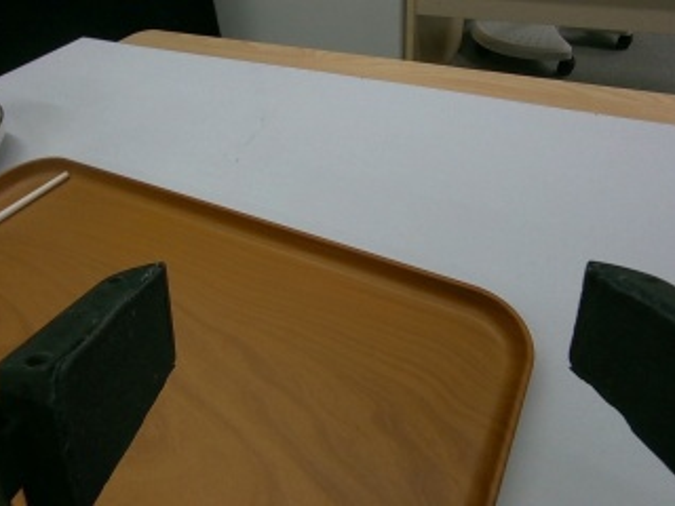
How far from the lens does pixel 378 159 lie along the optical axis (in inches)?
13.06

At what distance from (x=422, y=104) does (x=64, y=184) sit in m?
0.29

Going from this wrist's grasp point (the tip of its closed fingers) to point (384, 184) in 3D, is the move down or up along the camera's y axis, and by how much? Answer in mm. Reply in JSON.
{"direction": "up", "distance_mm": 52}

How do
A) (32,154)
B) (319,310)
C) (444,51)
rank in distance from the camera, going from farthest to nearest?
(444,51) > (32,154) > (319,310)

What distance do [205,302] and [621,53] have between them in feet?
6.16

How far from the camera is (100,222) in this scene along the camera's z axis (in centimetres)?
30.0

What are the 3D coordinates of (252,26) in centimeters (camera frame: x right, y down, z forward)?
(-27.0, -71.8, 144.1)

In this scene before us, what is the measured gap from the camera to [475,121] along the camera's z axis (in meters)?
0.36

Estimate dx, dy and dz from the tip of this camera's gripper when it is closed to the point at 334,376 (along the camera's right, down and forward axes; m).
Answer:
(-0.009, 0.049, 0.094)

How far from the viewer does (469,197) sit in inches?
11.53

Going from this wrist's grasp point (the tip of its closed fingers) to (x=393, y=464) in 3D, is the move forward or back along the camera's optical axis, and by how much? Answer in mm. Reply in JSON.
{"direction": "forward", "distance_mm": 65}

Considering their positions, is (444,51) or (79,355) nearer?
(79,355)

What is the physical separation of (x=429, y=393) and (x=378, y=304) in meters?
0.05

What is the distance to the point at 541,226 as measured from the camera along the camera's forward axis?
0.883 feet

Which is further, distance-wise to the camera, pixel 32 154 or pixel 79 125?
pixel 79 125

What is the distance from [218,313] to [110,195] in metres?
0.15

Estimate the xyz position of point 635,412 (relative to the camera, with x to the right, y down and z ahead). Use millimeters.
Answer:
(54, 29, 83)

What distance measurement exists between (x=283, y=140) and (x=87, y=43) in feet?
1.27

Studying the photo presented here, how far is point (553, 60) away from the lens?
1559mm

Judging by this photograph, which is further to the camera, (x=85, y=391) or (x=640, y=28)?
(x=640, y=28)

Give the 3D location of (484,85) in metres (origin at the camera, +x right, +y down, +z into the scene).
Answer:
(0.139, -0.159, 0.434)

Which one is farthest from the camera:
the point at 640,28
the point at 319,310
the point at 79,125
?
the point at 640,28

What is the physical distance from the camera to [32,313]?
9.71 inches

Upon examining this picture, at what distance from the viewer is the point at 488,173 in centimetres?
30.9

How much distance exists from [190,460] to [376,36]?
139.4 centimetres

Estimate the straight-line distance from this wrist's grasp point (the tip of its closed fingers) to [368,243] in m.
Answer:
0.16

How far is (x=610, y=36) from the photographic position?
1.67 m
